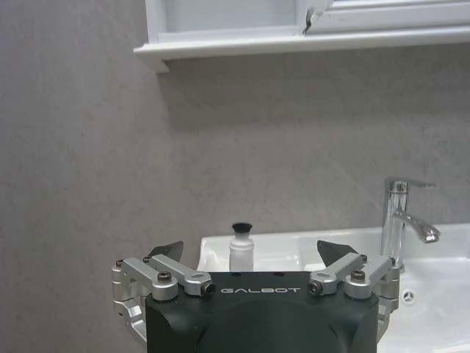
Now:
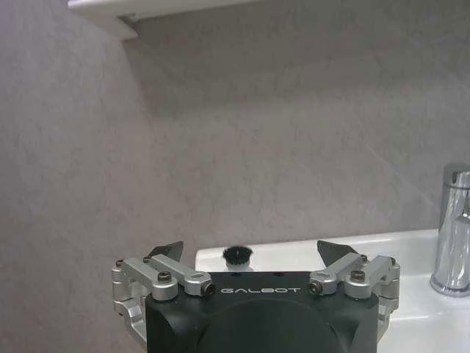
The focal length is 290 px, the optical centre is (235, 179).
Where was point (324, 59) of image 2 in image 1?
[305, 98]
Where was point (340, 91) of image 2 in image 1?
[315, 121]
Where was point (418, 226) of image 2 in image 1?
[371, 225]
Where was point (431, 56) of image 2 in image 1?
[378, 102]
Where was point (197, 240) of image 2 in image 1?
[202, 230]
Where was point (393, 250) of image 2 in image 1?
[351, 241]
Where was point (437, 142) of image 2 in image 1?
[383, 162]
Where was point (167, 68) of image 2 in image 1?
[189, 96]
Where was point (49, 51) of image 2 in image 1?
[98, 77]
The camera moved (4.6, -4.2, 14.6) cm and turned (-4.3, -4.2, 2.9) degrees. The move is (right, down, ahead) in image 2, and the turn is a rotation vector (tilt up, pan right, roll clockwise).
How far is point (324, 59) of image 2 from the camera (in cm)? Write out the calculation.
Same point in image 1: (305, 98)
Lens distortion: small
Without the rotation = (305, 98) rotated by (4.3, 4.2, -2.9) degrees = (325, 68)
Shift in y = 68 − 59 = 9 px, too small to triangulate
Depth ≈ 44.1 cm
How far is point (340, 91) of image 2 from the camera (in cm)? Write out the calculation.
Same point in image 1: (315, 121)
Lens distortion: small
Without the rotation = (315, 121) rotated by (4.3, 4.2, -2.9) degrees = (336, 92)
Shift in x = 336 − 340 = -4 px, too small to triangulate
Depth ≈ 45.0 cm
